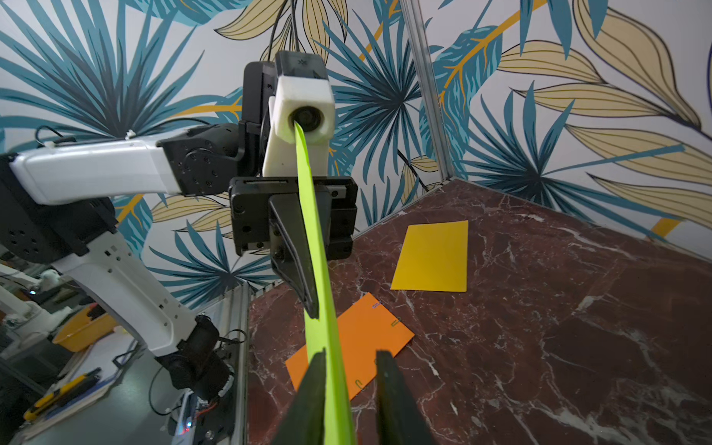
Guess how far the golden yellow sheet at column 432, row 255 is from the lens.
Answer:
Maybe 59.2 cm.
Guess how far the surface at column 115, row 287 is from the lens.
Answer:
Maybe 35.3 cm.
Guess how far the surface at column 560, row 176 is from the lens.
Answer:
Maybe 54.1 cm.
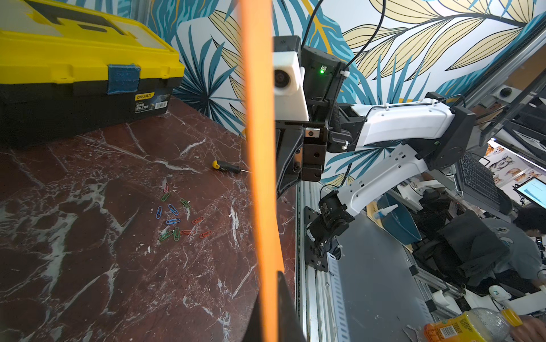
Guess how far the surface at column 470, row 107 is from the lens.
Answer:
Maybe 62.0 cm.
Guess how far the small screwdriver at column 226, row 167 is from the lens.
Answer:
Maybe 56.4 cm.
Guess how far the orange sheet at column 260, row 148 is from the lens.
Answer:
Maybe 5.4 cm.
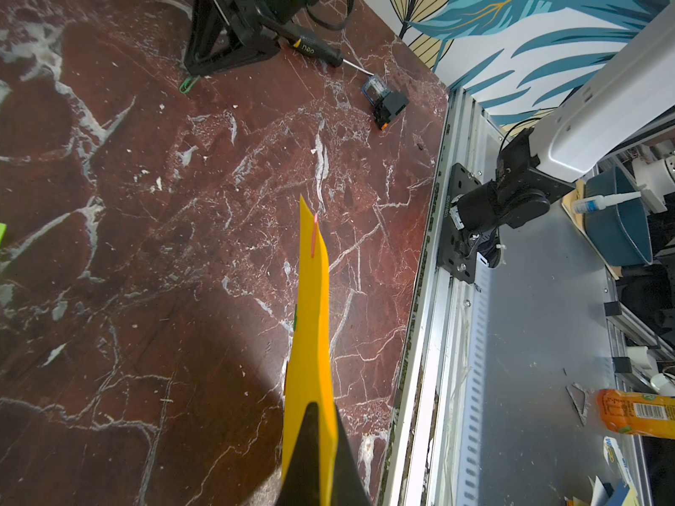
Guess how far the surface at column 87, row 398 is from the lens.
Answer:
Maybe 18.6 cm.
Guess how far the surface at column 4, row 126 is from the lens.
Answer:
Maybe 19.8 cm.
Guess how far the surface at column 237, row 299 is from the lens.
Answer:
Maybe 25.8 cm.
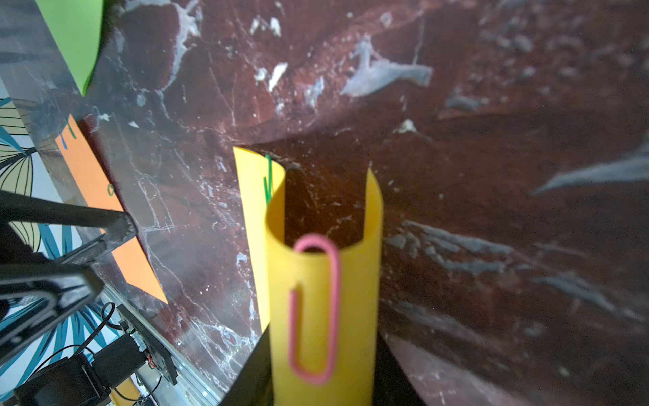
Guess how far the surface at column 401, row 291 is from the lens.
Answer:
Maybe 8.7 cm.
Guess how far the surface at column 537, row 357 is from the lens.
Answer:
Maybe 6.9 cm.
Guess how far the surface at column 162, row 77 is from the lens.
Answer:
Maybe 12.7 cm.
